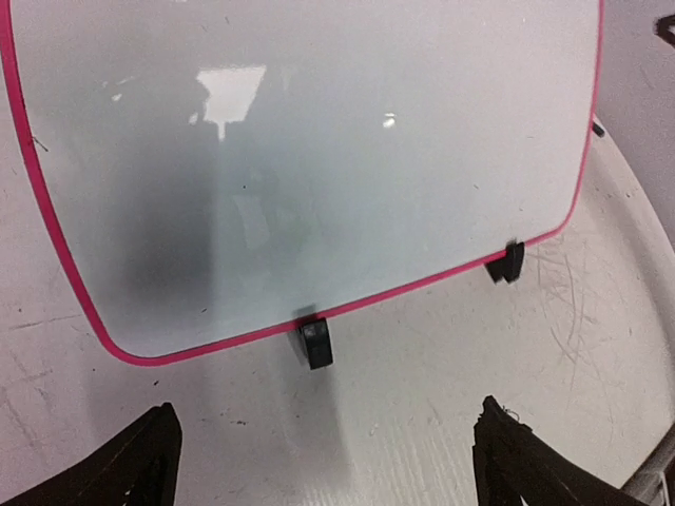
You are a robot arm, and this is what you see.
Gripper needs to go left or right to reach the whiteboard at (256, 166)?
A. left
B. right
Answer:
A
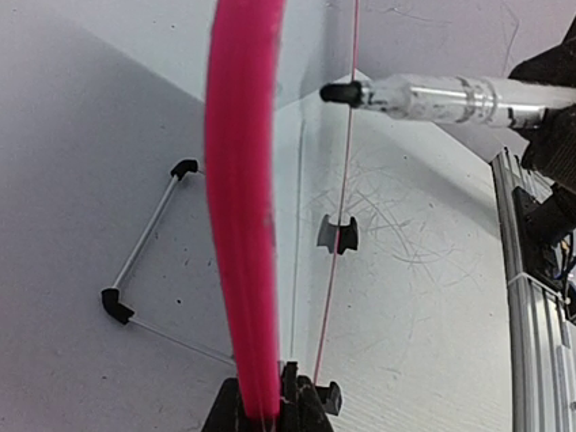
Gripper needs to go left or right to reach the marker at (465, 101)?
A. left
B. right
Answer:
B
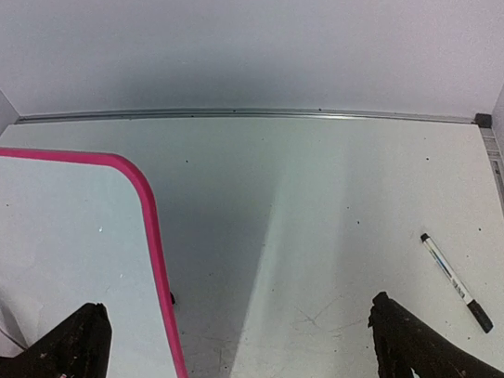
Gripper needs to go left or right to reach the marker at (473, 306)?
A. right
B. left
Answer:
A
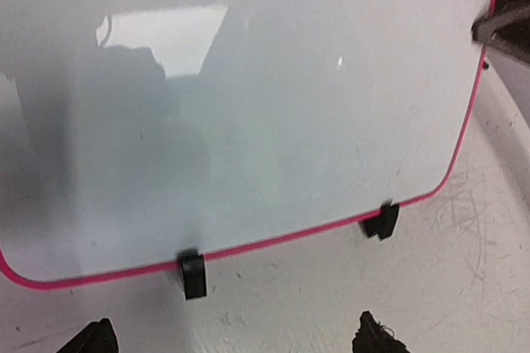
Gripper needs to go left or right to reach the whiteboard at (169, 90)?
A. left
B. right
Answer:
A
